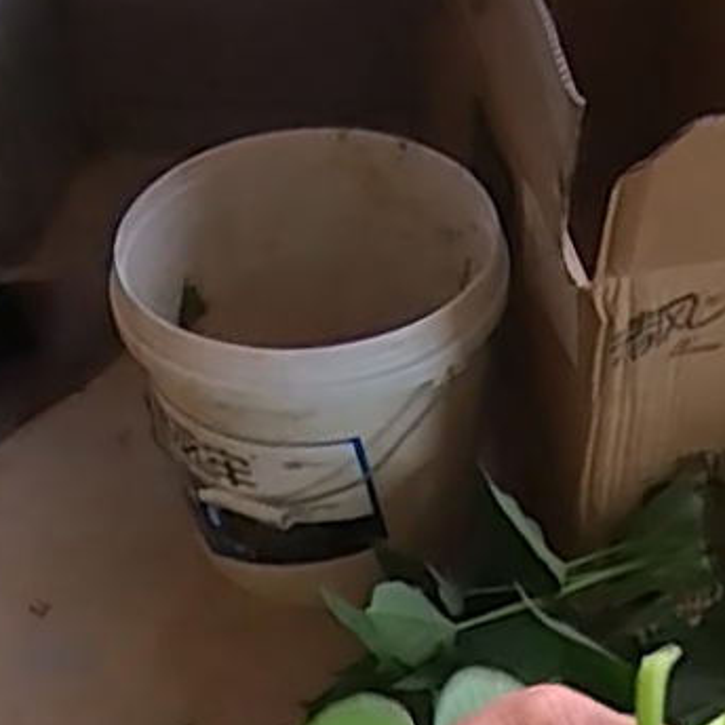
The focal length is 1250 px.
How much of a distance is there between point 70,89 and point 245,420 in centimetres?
51.8

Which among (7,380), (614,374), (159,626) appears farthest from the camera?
(7,380)

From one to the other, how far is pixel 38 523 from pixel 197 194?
29.6cm

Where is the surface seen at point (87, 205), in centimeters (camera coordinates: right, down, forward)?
(-27.3, -15.6, 122.7)

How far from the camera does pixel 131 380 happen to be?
3.499ft

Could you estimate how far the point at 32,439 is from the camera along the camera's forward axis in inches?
41.04

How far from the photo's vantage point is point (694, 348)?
685mm

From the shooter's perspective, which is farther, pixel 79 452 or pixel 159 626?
pixel 79 452

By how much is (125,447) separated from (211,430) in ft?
0.777

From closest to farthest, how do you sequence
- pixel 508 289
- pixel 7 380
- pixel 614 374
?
1. pixel 614 374
2. pixel 508 289
3. pixel 7 380

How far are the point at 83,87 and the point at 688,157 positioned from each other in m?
0.741

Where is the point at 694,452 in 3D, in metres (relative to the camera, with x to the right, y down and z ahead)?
(0.193, 0.052, 0.741)

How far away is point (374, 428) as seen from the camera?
77.8 cm

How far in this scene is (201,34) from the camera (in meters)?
1.178

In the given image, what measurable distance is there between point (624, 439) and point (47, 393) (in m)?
0.514

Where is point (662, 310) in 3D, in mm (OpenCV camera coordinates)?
(157, -27, 664)

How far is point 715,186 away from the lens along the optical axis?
0.591 meters

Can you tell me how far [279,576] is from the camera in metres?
0.894

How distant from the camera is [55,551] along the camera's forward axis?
95.4 centimetres

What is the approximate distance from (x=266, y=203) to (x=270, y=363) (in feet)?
0.687

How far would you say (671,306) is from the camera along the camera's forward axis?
66.3 cm

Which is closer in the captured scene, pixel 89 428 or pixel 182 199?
pixel 182 199

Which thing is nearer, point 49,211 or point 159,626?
point 159,626
